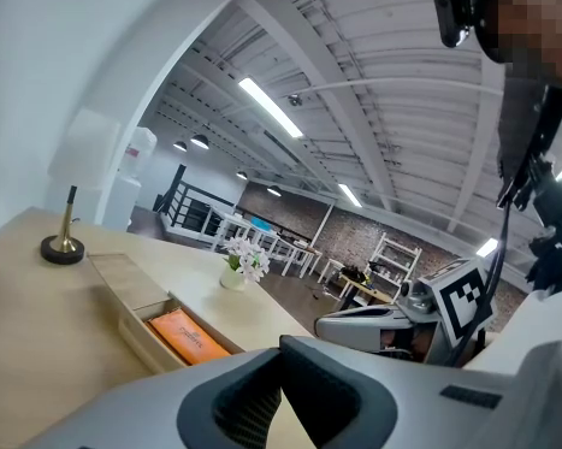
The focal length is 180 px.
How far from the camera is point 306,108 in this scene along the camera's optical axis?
9.174 feet

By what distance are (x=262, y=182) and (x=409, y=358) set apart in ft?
18.464

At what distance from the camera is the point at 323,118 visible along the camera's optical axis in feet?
9.351

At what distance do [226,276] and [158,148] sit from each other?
5.337 m

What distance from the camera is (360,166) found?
12.023 feet

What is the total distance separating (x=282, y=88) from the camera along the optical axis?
2.512m

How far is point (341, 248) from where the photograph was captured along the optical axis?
15.227ft

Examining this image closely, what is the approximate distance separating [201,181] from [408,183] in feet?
16.917

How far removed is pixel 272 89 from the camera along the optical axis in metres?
2.607

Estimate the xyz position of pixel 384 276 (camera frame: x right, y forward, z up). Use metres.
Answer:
(2.489, 3.877, -1.183)

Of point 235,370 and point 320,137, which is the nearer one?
point 235,370

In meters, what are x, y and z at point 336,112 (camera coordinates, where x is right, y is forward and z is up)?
(0.709, 2.181, 1.474)

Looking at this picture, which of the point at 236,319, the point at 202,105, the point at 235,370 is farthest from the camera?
the point at 202,105

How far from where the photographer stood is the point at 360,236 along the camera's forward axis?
179.75 inches

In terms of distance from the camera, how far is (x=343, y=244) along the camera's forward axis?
4645 mm

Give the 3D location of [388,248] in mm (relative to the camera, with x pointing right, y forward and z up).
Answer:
(2721, 4195, -552)

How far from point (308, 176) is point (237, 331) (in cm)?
486.6

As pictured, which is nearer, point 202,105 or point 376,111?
point 376,111

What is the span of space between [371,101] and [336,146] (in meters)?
1.411

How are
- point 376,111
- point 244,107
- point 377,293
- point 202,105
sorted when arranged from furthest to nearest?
point 202,105, point 244,107, point 377,293, point 376,111

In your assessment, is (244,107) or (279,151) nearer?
(244,107)

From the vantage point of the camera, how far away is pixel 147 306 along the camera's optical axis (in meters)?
0.273

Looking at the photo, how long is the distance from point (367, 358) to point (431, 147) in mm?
3156
